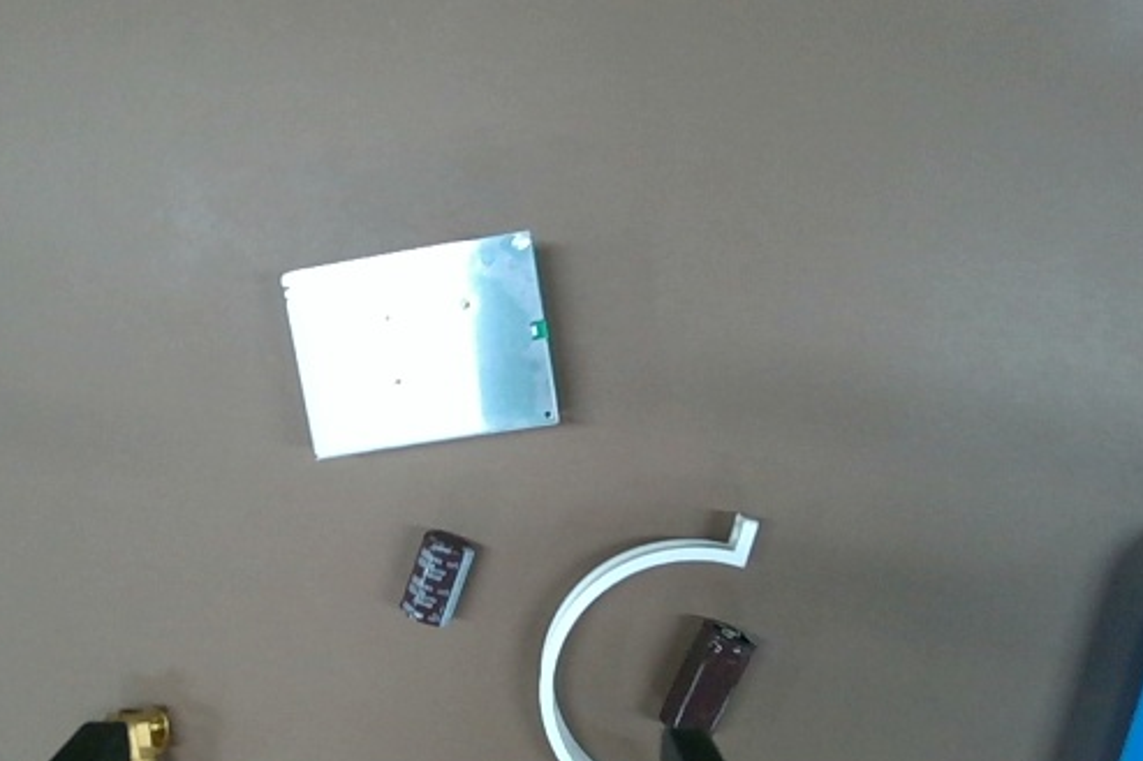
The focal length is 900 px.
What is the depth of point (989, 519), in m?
0.47
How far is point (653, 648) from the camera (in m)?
0.51
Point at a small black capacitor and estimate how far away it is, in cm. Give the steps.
Position in the image: (438, 577)
Endpoints: (421, 623), (453, 534)
Size in pixels = sqrt((453 - 421)^2 + (623 - 534)^2) = 95 px
Real size ≈ 5.2 cm
Depth = focal length * real size / size in pixels = 900 * 5.2 / 95 = 49.3 cm
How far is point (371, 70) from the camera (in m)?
0.48
